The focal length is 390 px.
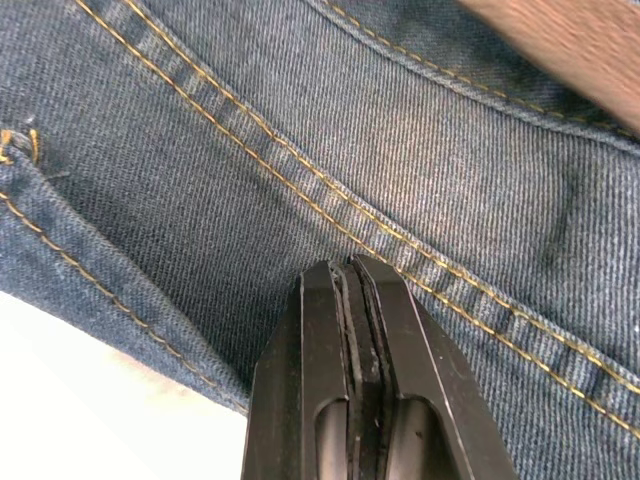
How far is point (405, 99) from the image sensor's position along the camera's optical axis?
0.348 feet

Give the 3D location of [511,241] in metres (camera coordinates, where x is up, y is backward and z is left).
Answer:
(-0.001, -0.093, -0.046)

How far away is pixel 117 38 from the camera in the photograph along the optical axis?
9.7 centimetres

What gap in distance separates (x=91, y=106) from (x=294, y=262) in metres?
0.06

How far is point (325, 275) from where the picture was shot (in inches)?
3.09

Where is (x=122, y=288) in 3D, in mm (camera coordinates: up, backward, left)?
(-11, -82, 41)

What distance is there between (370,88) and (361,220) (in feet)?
0.12

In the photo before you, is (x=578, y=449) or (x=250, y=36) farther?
(x=250, y=36)

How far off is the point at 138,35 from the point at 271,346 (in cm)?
8.6

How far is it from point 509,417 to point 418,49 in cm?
9.4

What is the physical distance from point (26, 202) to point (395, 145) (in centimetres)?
8.5

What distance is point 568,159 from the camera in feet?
0.31

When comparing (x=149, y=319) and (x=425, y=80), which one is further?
(x=425, y=80)

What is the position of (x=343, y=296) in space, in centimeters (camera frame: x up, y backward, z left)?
(-1.1, -7.6, -0.5)

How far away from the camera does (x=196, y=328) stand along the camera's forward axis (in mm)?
92

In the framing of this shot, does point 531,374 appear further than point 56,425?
No

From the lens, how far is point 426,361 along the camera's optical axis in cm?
6.1

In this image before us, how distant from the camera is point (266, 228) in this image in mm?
97

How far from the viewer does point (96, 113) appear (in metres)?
0.09

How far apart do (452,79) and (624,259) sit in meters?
0.06

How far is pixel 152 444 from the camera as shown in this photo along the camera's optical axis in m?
0.12
